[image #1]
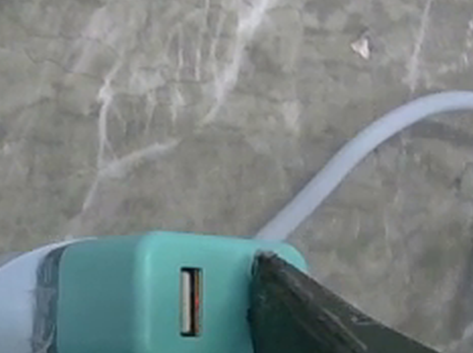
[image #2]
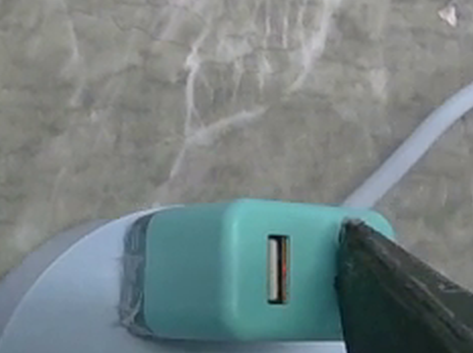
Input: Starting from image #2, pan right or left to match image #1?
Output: right
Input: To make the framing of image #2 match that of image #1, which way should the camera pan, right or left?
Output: right
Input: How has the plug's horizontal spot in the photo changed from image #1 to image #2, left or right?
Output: right
